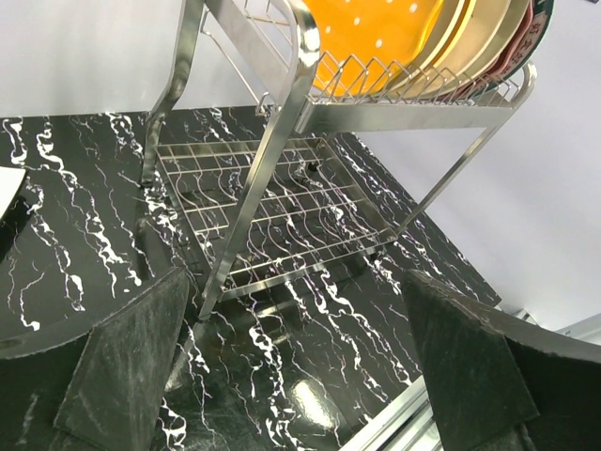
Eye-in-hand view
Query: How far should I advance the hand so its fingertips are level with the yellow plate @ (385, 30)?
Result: Roughly 30.4 cm ahead of the tips.
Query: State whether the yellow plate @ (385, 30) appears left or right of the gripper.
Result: That's right.
